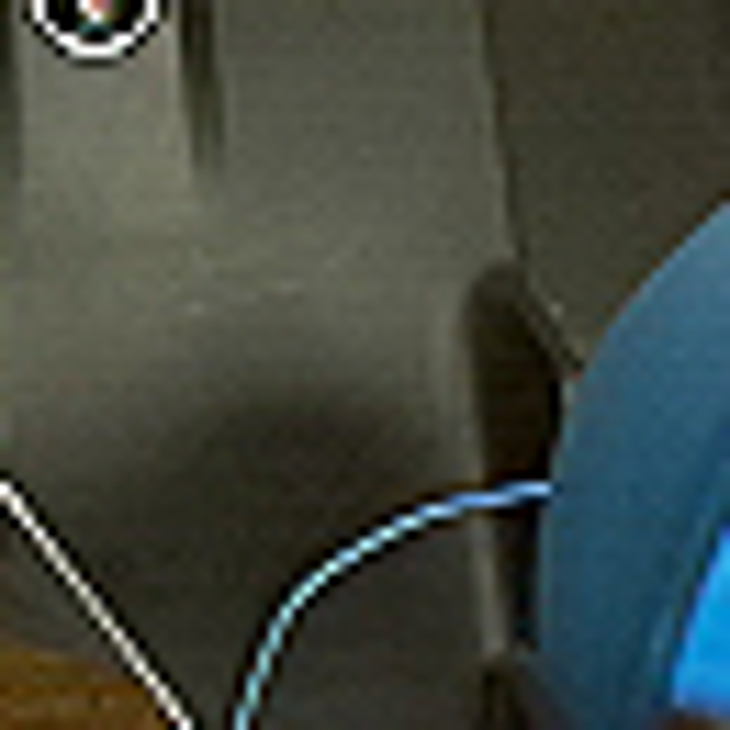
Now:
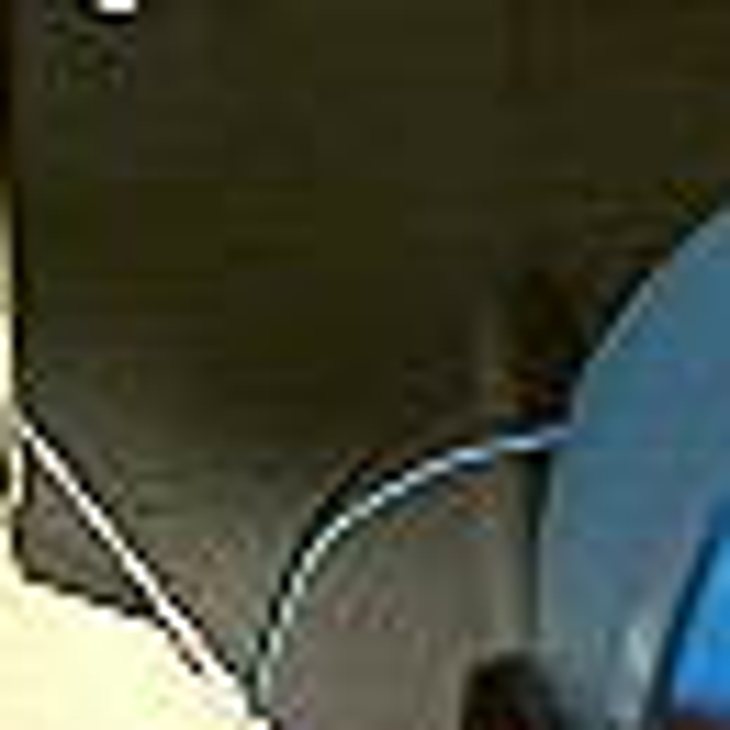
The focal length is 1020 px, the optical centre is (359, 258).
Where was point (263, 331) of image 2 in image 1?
[243, 375]
